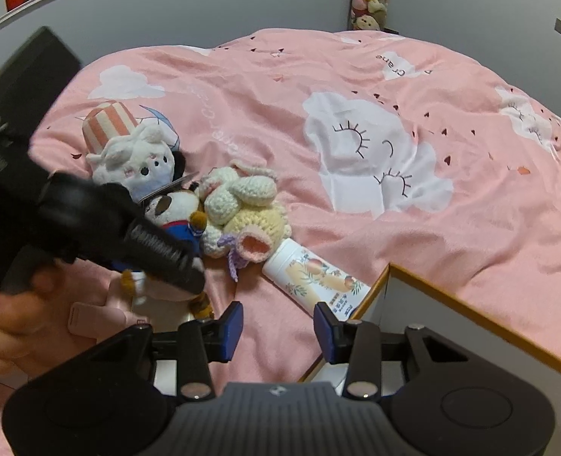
> closer to camera: the box at x=434, y=291 or the surface at x=131, y=84?
box at x=434, y=291
> Which has the larger distance to the camera, the surface at x=469, y=131 or the surface at x=488, y=242?
surface at x=469, y=131
> Looking at this photo, is the surface at x=105, y=98 or the surface at x=498, y=91 farther from where the picture was taken?
surface at x=498, y=91
> What's the depth of the surface at x=368, y=115 in this frame? Answer in cm. Just the number.
36.6
> Give me the depth of the surface at x=160, y=235. Answer in cm. Just the number.
12.1
